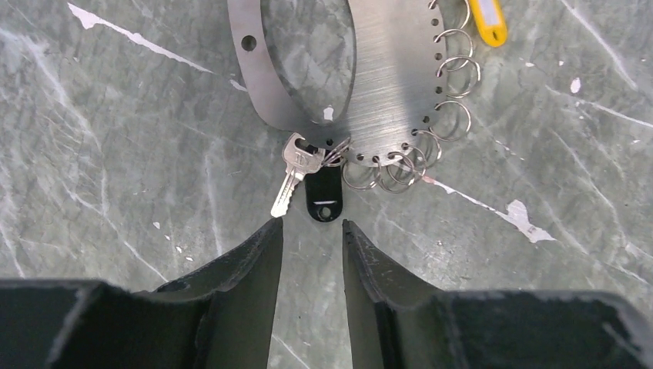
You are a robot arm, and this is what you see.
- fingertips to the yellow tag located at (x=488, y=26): 14.5 centimetres
